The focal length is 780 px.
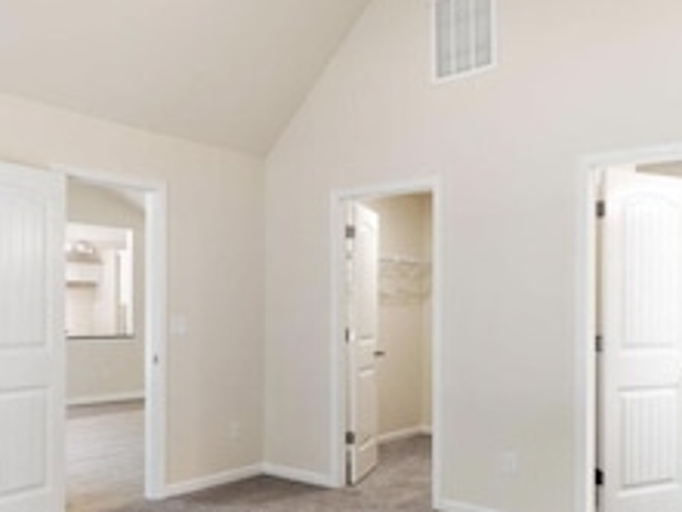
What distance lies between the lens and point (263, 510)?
4514mm

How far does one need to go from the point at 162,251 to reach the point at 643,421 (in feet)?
9.44

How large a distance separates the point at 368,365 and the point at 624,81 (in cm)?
246

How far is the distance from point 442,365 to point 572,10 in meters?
2.04

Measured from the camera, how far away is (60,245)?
404 cm

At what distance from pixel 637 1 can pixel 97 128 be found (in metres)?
2.91

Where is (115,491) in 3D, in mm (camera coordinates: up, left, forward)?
(-1524, 1477, 4775)

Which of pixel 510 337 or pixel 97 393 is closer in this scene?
pixel 510 337

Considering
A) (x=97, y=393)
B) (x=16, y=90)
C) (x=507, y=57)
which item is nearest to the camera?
(x=16, y=90)

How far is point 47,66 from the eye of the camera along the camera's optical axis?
151 inches

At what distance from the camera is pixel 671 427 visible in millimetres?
4729

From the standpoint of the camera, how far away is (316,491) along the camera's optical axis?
5015 millimetres

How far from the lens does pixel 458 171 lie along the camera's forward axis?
15.5 feet

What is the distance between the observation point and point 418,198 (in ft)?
24.8

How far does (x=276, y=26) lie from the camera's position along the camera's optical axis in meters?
4.66

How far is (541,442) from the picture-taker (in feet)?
14.5

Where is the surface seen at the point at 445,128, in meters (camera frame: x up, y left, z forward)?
(0.75, -0.55, 4.78)

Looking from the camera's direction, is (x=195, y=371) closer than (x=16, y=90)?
No

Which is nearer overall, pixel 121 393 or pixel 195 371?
pixel 195 371

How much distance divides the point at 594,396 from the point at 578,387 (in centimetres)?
10

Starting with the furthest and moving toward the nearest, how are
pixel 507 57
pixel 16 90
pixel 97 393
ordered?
pixel 97 393, pixel 507 57, pixel 16 90

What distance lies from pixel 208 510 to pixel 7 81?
2.67 meters

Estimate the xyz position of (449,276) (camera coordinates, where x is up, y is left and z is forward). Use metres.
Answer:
(-0.12, -0.56, 4.71)
